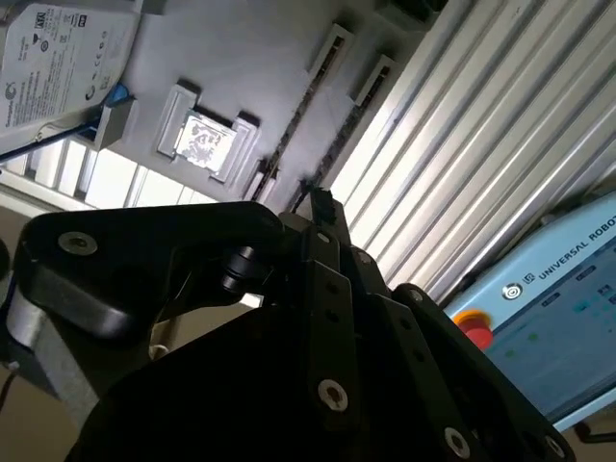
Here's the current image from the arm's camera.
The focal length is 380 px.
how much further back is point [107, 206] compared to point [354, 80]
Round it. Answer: Approximately 2 in
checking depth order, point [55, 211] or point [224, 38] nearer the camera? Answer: Point [224, 38]
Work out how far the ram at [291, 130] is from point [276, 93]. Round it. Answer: Approximately 1 in
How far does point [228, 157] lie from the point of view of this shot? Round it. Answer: Approximately 11 in
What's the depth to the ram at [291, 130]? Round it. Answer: Approximately 11 in
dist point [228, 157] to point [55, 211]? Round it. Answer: Approximately 7 in
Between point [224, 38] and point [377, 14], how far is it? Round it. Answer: Approximately 4 in
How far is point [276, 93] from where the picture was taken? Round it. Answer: Approximately 11 in
